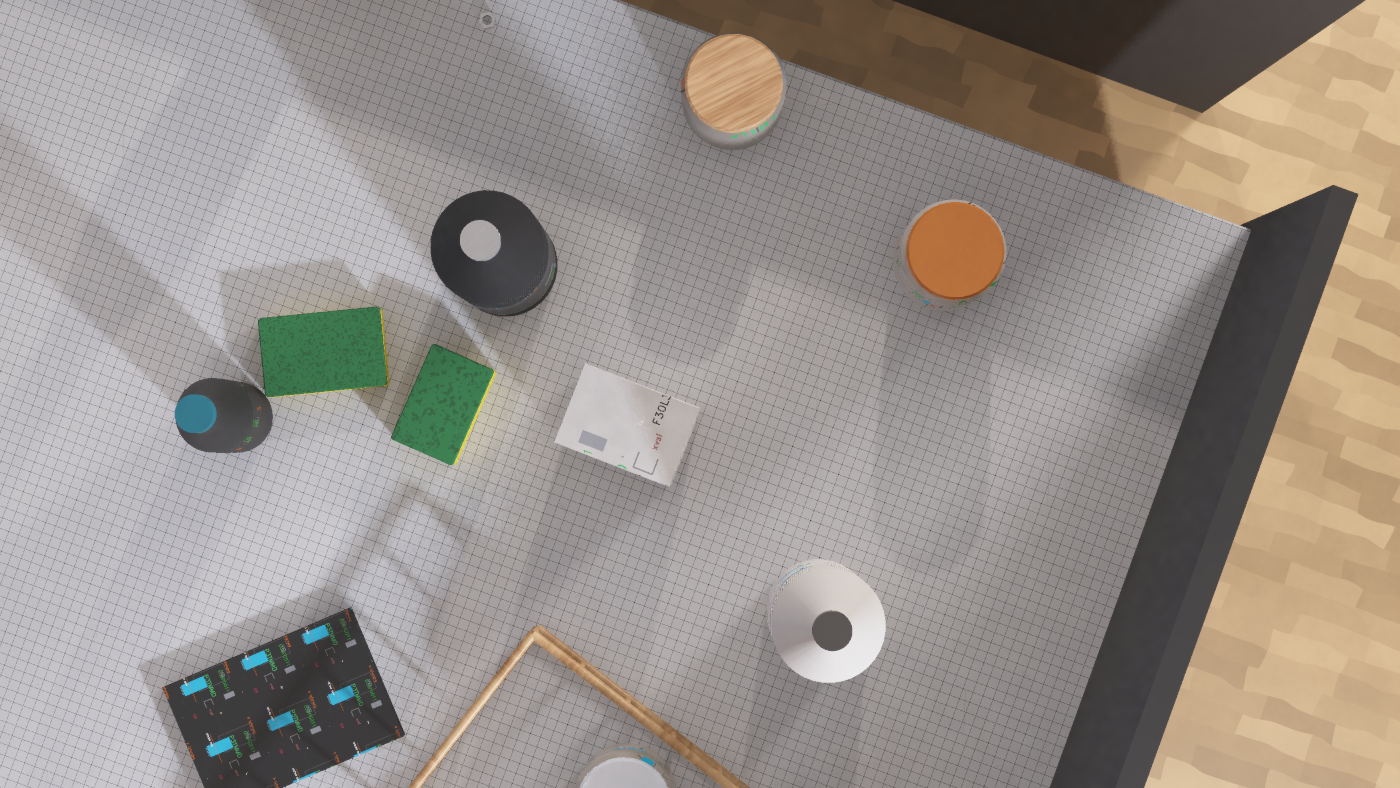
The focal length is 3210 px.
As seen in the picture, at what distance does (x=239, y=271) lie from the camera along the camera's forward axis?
8.904ft

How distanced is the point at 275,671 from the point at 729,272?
1.668 ft

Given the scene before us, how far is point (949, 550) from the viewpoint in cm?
270.8

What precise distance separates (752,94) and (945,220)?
7.32 inches

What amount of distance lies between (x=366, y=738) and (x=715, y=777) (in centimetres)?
30.3

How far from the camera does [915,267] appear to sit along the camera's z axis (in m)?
2.575

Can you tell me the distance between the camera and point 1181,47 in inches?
126.36

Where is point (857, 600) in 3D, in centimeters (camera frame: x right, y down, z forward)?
(12.0, 15.8, 244.8)

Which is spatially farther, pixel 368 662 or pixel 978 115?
pixel 978 115

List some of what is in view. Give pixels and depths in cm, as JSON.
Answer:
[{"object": "bottle", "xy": [493, 253], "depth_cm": 240.2}]

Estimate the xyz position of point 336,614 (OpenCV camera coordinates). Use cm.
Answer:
(-30.5, 18.5, 269.3)

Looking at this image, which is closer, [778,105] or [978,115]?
[778,105]

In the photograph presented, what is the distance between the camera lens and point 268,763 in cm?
269.1

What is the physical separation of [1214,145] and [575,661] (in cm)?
126.0

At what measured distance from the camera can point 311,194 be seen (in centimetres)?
271.5

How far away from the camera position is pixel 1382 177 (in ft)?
11.691

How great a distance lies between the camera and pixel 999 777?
2.705m
